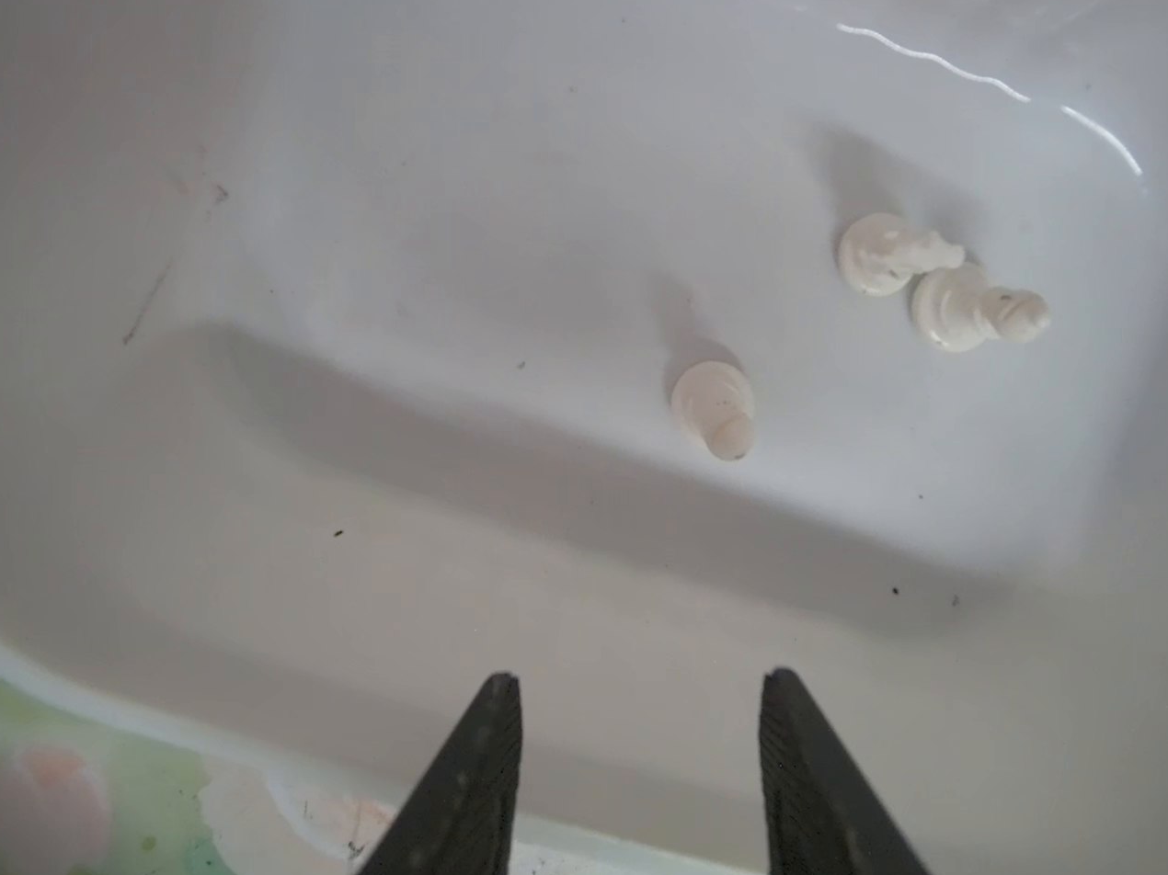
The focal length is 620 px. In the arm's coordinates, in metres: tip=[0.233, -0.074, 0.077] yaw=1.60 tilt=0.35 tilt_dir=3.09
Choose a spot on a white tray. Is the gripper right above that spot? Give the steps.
White tray: at (69, 307)
Where the gripper would land: (631, 541)
Error right in the image: about -0.104 m
Error up in the image: about 0.057 m
Image right, in the arm's axes = (cos(yaw), sin(yaw)) = (cos(1.60), sin(1.60)) = (-0.029, 1.000)
Image up, in the arm's axes = (-sin(yaw), cos(yaw)) = (-1.000, -0.029)
Move = error right * image right + error up * image up = -0.104 * (-0.029, 1.000) + 0.057 * (-1.000, -0.029) = (-0.054, -0.106) m
New position = tip + move = (0.233, -0.074) + (-0.054, -0.106) = (0.179, -0.180) m
Length of the move = sqrt((-0.054)^2 + (-0.106)^2) = 0.119 m
Lined up (within 0.02 m)? 0.119 >= 0.02, so no
